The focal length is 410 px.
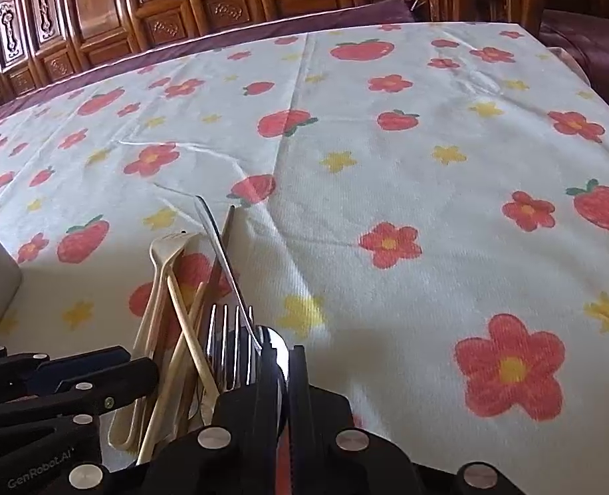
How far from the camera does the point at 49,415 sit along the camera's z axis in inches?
4.33

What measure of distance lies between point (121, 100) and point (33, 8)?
3.957ft

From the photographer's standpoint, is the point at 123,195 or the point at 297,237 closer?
the point at 297,237

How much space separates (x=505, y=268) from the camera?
0.204 m

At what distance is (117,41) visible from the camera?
1170mm

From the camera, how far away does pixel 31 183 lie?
0.392 meters

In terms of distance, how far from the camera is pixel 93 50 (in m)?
1.195

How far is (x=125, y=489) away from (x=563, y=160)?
0.321 metres

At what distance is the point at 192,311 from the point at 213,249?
0.052 meters

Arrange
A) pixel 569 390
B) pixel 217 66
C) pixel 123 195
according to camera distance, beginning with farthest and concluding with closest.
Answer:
1. pixel 217 66
2. pixel 123 195
3. pixel 569 390

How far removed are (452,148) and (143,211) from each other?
24.0 centimetres

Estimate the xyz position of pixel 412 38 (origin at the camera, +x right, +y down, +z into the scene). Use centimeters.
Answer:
(14.4, -27.3, 47.5)

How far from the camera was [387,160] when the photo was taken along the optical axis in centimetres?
28.9

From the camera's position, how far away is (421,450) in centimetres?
14.8

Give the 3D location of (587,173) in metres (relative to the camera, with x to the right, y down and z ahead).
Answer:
(0.208, -0.055, 0.245)

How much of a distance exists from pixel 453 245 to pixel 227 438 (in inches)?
7.14

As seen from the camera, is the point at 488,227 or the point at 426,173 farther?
the point at 426,173

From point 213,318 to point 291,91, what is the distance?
278 mm

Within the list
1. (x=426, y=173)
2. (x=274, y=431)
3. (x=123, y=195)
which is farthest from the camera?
(x=123, y=195)

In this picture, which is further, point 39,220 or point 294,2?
point 294,2

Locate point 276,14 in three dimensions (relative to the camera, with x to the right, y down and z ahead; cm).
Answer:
(-7.6, -69.8, 108.5)

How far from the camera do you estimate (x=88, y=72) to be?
1.165 meters

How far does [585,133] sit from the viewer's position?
278 millimetres
